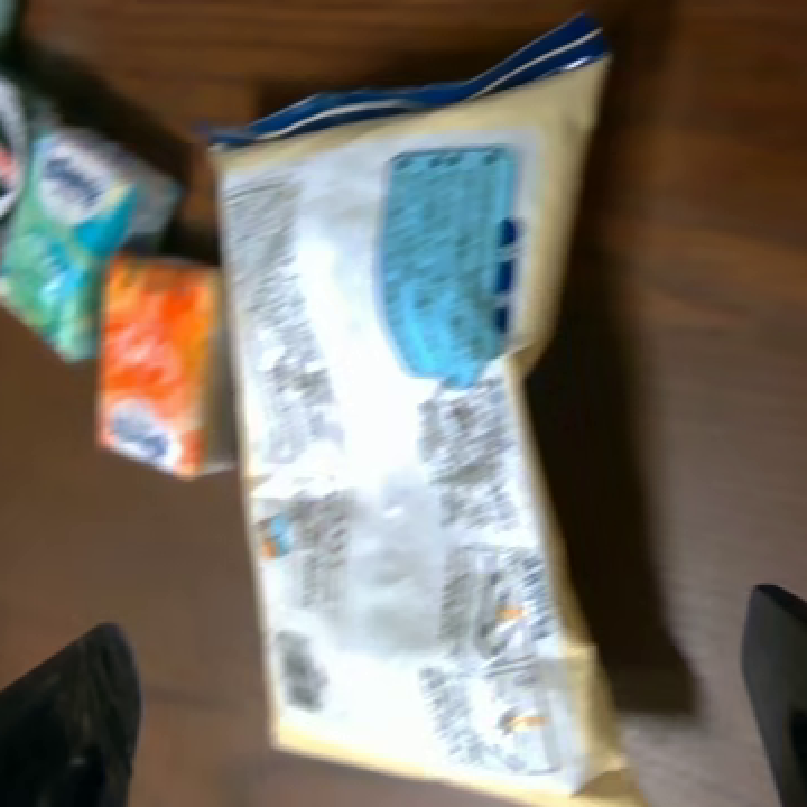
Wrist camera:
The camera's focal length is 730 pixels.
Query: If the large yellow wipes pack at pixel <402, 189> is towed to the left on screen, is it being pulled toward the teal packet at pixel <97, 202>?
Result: yes
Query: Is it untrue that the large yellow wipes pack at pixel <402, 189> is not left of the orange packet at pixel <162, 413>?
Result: no
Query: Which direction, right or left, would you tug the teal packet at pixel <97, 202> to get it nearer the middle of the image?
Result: right
